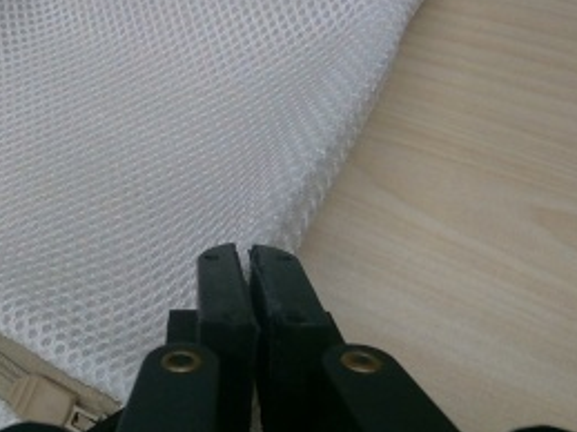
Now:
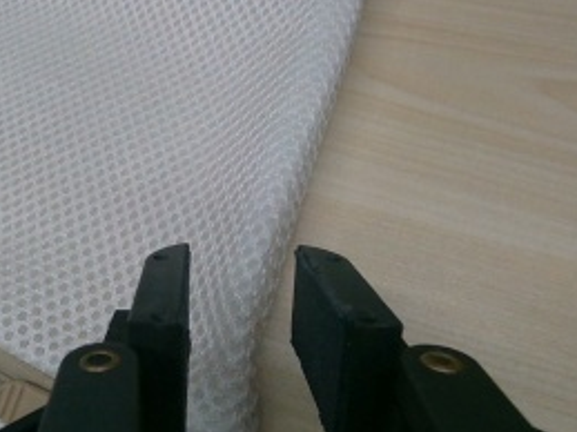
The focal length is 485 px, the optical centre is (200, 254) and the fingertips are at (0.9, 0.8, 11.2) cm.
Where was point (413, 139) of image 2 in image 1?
[410, 256]
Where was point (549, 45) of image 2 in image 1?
[548, 171]
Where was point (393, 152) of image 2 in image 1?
[390, 268]
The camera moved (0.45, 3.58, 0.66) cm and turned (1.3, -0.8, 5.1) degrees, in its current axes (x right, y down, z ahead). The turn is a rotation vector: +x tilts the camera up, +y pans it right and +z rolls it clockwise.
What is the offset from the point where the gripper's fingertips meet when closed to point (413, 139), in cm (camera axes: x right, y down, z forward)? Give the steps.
Match in image 1: (410, 256)
Lens distortion: small
Without the rotation = (410, 256) rotated by (-1.3, 0.8, -5.1) degrees = (418, 248)
Shift in y = 248 - 139 = 109 px
Pixels from centre = 248 - 254 = -6 px
Depth = (focal length * move down - pixels from centre * move ahead) / shift = (485 * 3.58 - (-6) * 0.66) / 109 = (1736.3 - (-3.96)) / 109 = 1740.26 / 109 = 16.0 cm
Right of the camera = (x - centre x) * depth / focal length = (413 - 200) * 16.0 / 485 = 7.0 cm
Down from the camera = (y - centre y) * depth / focal length = (139 - 254) * 16.0 / 485 = -3.8 cm
From the fingertips = (right, down, depth) - fingertips = (7.0, -3.8, 16.0) - (0.9, 0.8, 11.2) = (6.1, -4.6, 4.8) cm
Would closing now pinch that exact spot? no
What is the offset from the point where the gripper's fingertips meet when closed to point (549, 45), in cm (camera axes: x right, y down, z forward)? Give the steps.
Match in image 1: (548, 171)
Lens distortion: small
Without the rotation = (548, 171) rotated by (-1.3, 0.8, -5.1) degrees = (548, 150)
Shift in y = 150 - 45 = 105 px
Pixels from centre = 150 - 254 = -104 px
Depth = (focal length * move down - pixels from centre * move ahead) / shift = (485 * 3.58 - (-104) * 0.66) / 105 = (1736.3 - (-68.64)) / 105 = 1804.94 / 105 = 17.2 cm
Right of the camera ~ 12.5 cm
Down from the camera ~ -7.5 cm
From the fingertips = (right, down, depth) - fingertips = (12.5, -7.5, 17.2) - (0.9, 0.8, 11.2) = (11.6, -8.3, 6.0) cm
Would closing now pinch that exact spot? no
